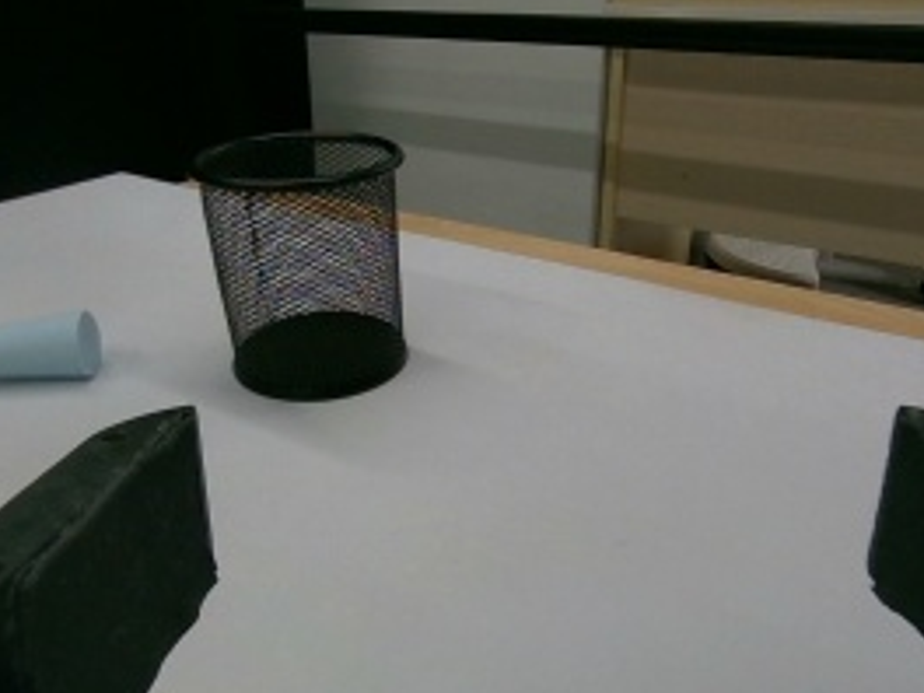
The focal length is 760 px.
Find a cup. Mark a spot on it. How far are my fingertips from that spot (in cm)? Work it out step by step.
Where the fingertips would meet: pixel (530, 435), depth ≈ 11.2 cm
Cup: pixel (295, 187), depth ≈ 28.5 cm
Forward = object depth − fingertip depth = 28.5 − 11.2 = 17.3 cm
Right of the fingertips ≈ -7.4 cm
Down from the fingertips ≈ -8.3 cm
Straight-line distance = √(forward² + right² + down²) = √(17.3² + (-7.4)² + (-8.3)²) = 20.6 cm
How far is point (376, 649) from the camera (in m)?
0.213
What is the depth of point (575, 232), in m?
1.586
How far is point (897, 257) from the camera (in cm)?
131.9
